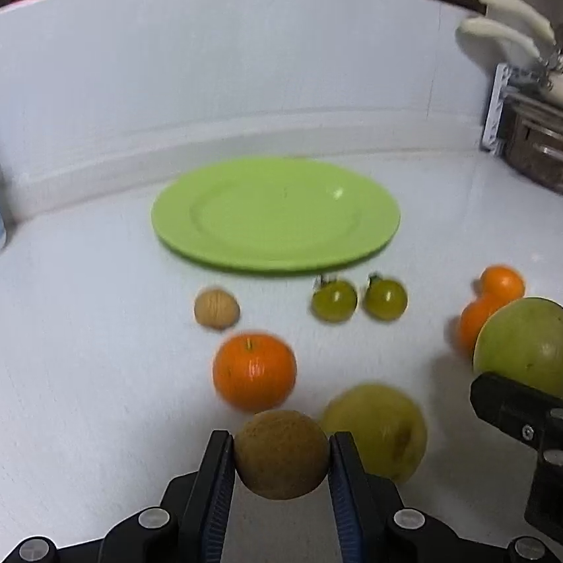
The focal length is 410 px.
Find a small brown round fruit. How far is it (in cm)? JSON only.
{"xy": [279, 451], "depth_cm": 10.7}
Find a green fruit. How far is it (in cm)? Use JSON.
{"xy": [532, 340], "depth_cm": 12.9}
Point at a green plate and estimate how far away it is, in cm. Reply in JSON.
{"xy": [279, 215], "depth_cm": 35.9}
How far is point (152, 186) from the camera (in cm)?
42.4
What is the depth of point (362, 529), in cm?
7.3
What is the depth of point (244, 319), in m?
0.262
